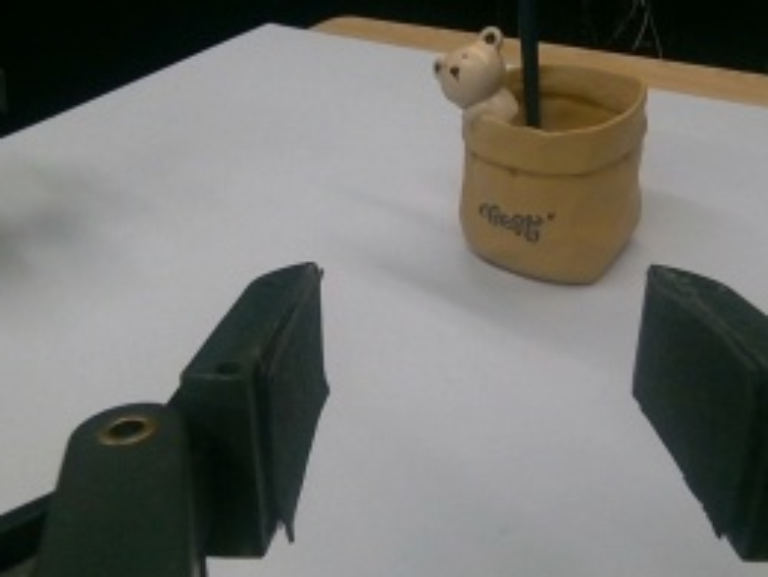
Which thirds line could the tan pot at (548,183) reach without crossing the centre of the frame: left or right?
Answer: right
If this photo were rotated a quarter turn anticlockwise, which part would the tan pot at (548,183) end up in, top or bottom?
Answer: top
